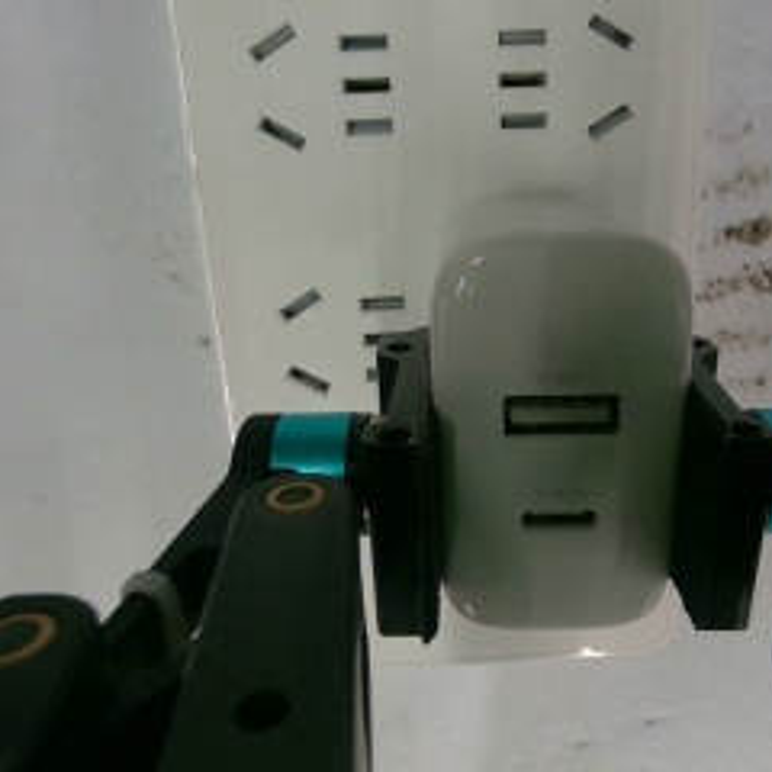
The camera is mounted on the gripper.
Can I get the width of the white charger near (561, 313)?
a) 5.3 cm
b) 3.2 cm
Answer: b
